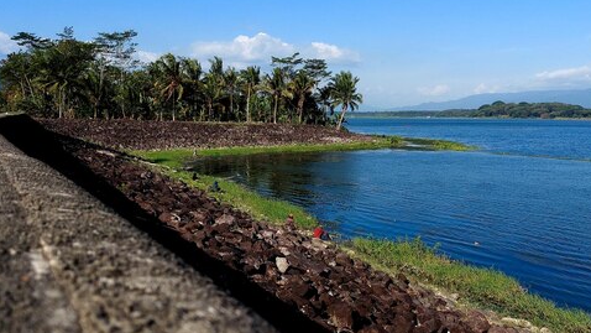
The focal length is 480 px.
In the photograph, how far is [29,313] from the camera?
3.44 meters

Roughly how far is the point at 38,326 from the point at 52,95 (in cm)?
7160

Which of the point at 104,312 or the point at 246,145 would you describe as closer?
the point at 104,312

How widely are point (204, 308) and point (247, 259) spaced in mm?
7066

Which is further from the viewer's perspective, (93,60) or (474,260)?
(93,60)

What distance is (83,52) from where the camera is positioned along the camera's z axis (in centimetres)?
6942

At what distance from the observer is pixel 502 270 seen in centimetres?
1479

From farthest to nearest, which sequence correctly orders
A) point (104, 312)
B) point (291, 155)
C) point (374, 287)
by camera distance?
point (291, 155) → point (374, 287) → point (104, 312)

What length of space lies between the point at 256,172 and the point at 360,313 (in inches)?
1121

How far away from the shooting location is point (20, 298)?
3.64 meters

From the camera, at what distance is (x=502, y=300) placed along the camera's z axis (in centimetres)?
1193

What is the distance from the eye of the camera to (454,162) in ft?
157

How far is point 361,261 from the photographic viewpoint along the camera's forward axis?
45.3 feet

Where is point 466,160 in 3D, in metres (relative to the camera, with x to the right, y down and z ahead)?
(18.43, -0.66, 50.90)

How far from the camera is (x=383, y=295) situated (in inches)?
417

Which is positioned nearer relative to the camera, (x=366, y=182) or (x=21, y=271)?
(x=21, y=271)

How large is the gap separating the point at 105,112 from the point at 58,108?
646 cm

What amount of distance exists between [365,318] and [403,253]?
674 centimetres

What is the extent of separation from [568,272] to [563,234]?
16.8ft

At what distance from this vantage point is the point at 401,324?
349 inches

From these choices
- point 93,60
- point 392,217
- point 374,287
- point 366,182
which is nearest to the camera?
point 374,287

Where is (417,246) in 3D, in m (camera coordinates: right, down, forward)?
(4.06, 2.67, 15.85)

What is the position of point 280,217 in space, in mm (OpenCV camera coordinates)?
(-595, 2006, 19162)
